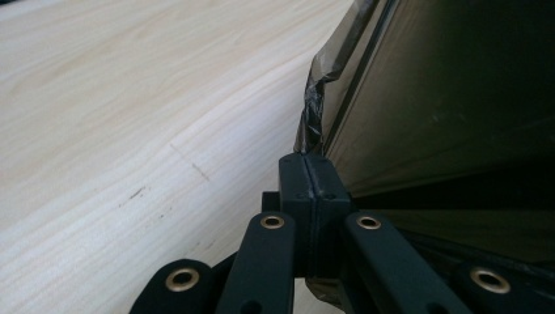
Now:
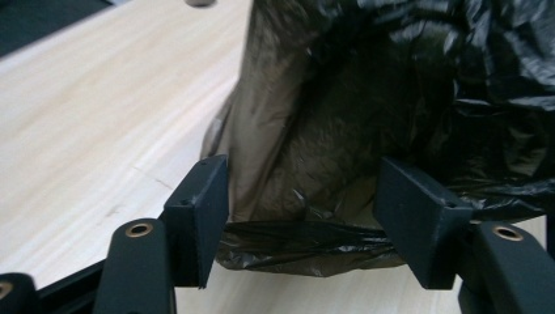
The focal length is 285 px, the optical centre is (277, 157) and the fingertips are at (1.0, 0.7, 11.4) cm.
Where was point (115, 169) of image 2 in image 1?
[149, 142]
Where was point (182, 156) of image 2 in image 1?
[227, 141]
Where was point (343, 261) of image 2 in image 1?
out of view
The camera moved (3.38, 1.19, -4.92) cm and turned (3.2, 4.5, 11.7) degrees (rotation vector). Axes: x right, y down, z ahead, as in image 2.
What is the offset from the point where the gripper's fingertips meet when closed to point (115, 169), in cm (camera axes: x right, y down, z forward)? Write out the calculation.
Same point in image 1: (149, 142)
Lens distortion: small
Corrected for the turn = (149, 142) rotated by (-3.2, -4.5, -11.7) degrees = (122, 187)
Shift in y = 187 - 169 = 18 px
Pixels from centre = 187 - 157 = 30 px
Depth = (focal length · move down - pixels from centre · move ahead) / shift = (285 · 1.19 - 30 · (-4.92)) / 18 = (339.15 - (-147.6)) / 18 = 486.75 / 18 = 27.0 cm
Right of the camera = (x - centre x) · depth / focal length = (115 - 277) · 27.0 / 285 = -15.3 cm
Down from the camera = (y - centre y) · depth / focal length = (169 - 157) · 27.0 / 285 = 1.1 cm
Offset = (right, down, depth) - fingertips = (-15.3, 1.1, 27.0) - (1.0, 0.7, 11.4) = (-16.3, 0.4, 15.6) cm
Is that point where the fingertips would close? no
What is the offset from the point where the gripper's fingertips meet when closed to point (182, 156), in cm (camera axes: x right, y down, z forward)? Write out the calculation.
Same point in image 1: (227, 141)
Lens distortion: small
Corrected for the turn = (227, 141) rotated by (-3.2, -4.5, -11.7) degrees = (203, 170)
Shift in x = 203 - 182 = 21 px
Pixels from centre = 203 - 277 = -74 px
Depth = (focal length · move right - pixels from centre · move ahead) / shift = (285 · 3.38 - (-74) · (-4.92)) / 21 = (963.3 - 364.08) / 21 = 599.22 / 21 = 28.5 cm
Right of the camera = (x - centre x) · depth / focal length = (182 - 277) · 28.5 / 285 = -9.5 cm
Down from the camera = (y - centre y) · depth / focal length = (156 - 157) · 28.5 / 285 = -0.1 cm
Offset = (right, down, depth) - fingertips = (-9.5, -0.1, 28.5) - (1.0, 0.7, 11.4) = (-10.5, -0.8, 17.1) cm
Is that point where the fingertips would close? no
